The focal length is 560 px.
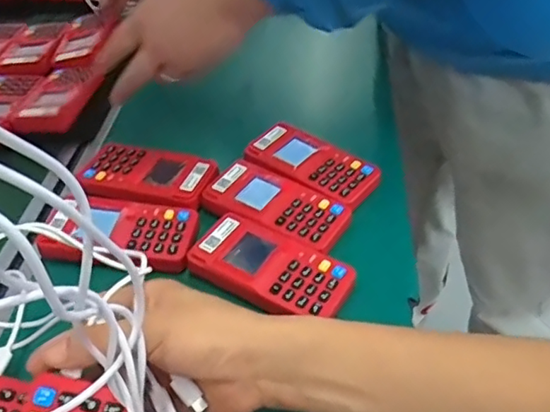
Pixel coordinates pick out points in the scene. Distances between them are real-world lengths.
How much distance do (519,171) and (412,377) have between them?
364 mm

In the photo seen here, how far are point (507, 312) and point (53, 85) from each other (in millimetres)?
628

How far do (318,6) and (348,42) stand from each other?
241mm

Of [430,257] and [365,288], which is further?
[430,257]

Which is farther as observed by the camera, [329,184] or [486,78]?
[486,78]

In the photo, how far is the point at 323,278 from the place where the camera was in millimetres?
420

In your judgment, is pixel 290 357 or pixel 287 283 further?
pixel 287 283

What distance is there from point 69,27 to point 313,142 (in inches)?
14.25

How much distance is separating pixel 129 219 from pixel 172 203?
0.126 feet

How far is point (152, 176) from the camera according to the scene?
501 millimetres

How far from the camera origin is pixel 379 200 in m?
0.493

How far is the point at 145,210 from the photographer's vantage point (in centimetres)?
47.2

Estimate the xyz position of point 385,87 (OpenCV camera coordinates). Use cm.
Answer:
(12.9, -13.8, 65.8)

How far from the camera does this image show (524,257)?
0.682m

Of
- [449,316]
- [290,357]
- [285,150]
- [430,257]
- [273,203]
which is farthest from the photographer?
[449,316]

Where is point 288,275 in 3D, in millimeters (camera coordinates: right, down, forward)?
(10, 52, 422)

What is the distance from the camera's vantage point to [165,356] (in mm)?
302

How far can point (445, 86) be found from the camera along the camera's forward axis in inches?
24.81

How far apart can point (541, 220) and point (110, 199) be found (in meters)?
0.469

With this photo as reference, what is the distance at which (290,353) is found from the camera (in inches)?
12.34

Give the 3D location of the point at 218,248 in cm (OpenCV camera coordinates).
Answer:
(-4.3, 3.3, 43.4)

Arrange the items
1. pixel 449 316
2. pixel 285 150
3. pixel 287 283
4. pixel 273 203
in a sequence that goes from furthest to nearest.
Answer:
pixel 449 316 → pixel 285 150 → pixel 273 203 → pixel 287 283

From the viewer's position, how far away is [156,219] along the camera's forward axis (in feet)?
1.530
